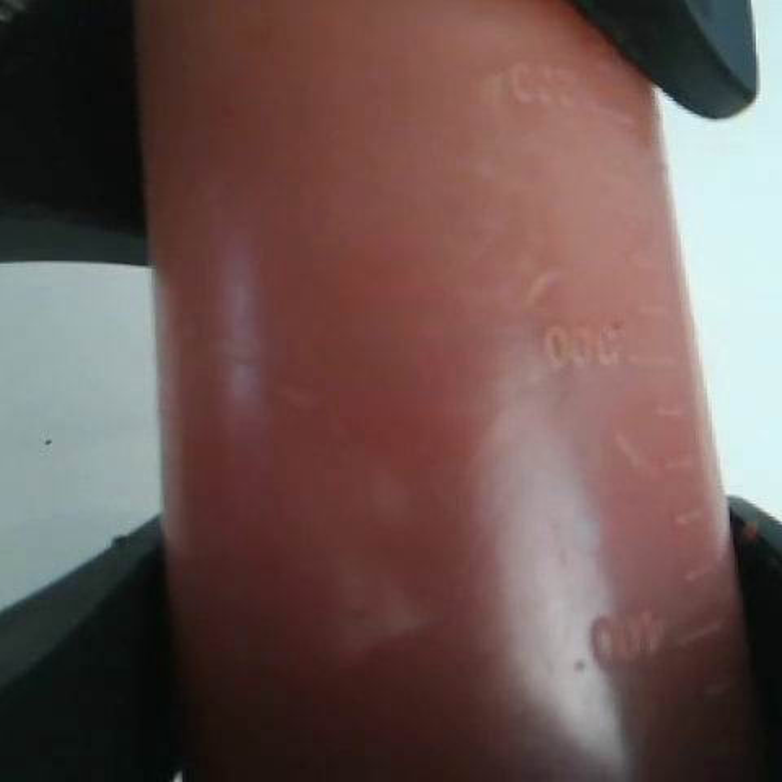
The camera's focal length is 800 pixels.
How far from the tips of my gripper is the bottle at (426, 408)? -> 5.3 centimeters.
